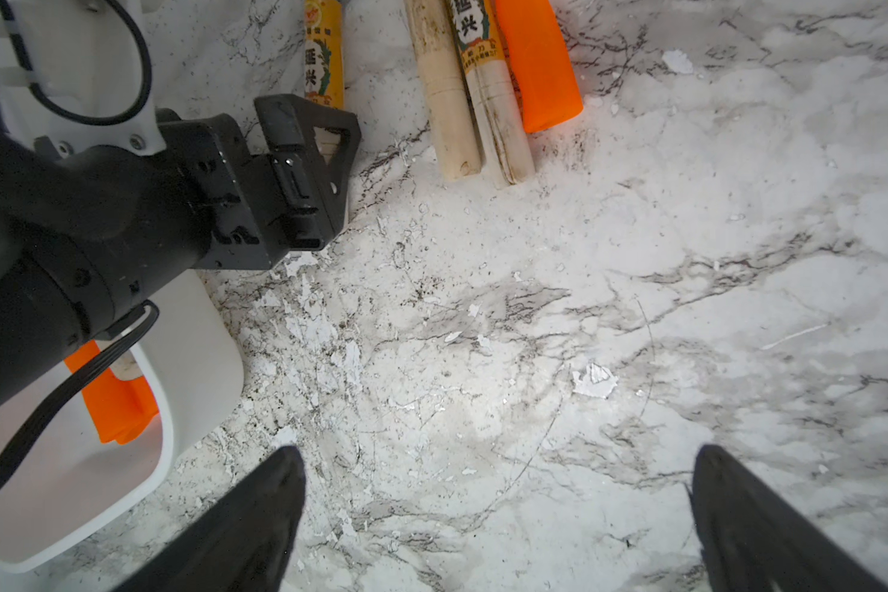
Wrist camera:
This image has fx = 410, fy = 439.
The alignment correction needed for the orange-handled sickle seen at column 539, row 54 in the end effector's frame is 2.4 centimetres to the right and 7.5 centimetres up.
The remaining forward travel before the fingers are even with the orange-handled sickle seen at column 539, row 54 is 16.2 centimetres.
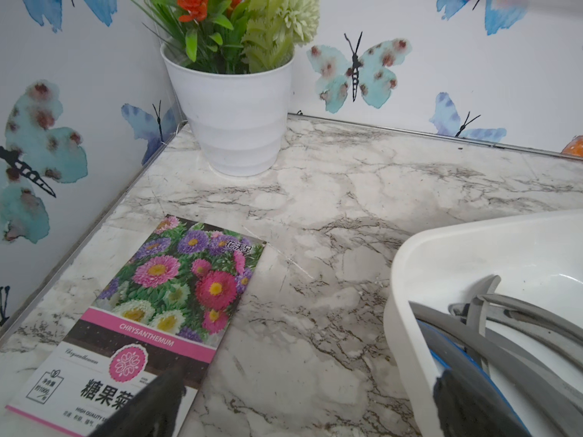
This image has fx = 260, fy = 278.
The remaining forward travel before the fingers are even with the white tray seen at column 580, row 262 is 14.5 centimetres.
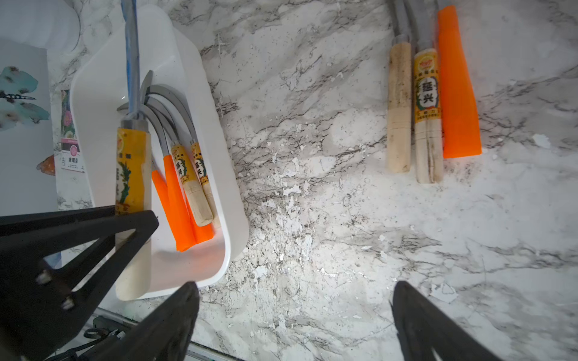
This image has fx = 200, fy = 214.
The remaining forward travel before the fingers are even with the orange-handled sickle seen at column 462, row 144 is 12.9 centimetres.
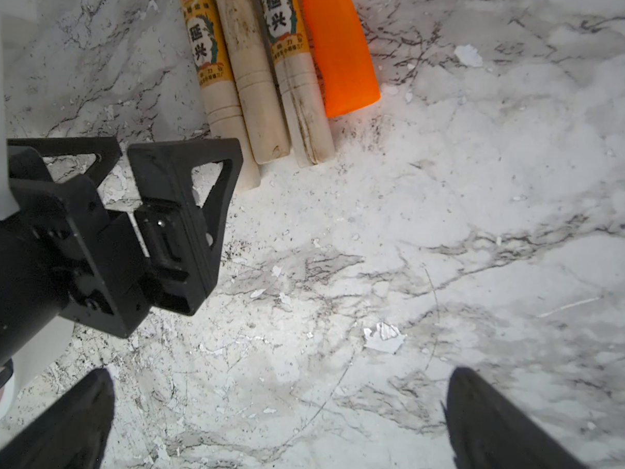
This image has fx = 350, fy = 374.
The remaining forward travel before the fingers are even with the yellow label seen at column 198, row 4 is 17.7 centimetres.
